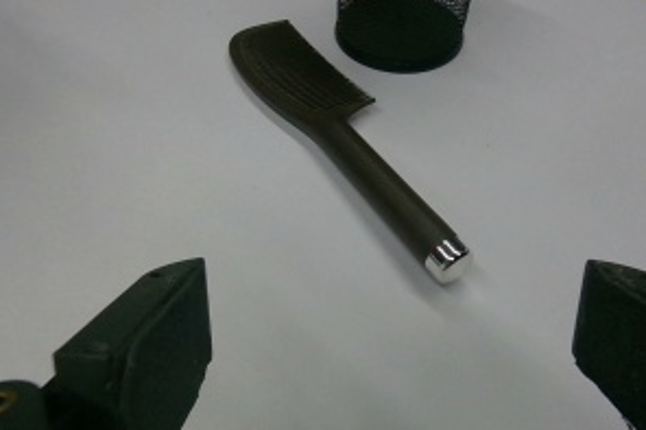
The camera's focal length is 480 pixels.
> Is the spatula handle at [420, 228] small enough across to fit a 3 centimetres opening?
yes
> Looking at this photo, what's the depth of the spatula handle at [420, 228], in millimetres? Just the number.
197
